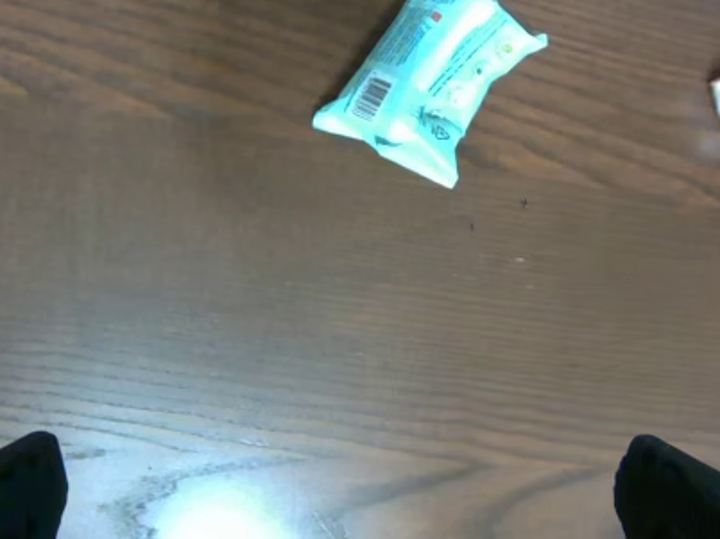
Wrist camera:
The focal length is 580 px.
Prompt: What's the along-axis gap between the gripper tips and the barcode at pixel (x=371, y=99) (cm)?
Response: 24.4

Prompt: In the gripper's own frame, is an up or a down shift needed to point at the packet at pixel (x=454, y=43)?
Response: up

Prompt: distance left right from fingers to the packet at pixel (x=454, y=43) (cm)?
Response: right by 6.4

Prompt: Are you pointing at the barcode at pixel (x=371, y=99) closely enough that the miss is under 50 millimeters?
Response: Yes.

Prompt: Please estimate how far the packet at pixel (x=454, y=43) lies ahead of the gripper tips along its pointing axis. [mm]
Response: 268

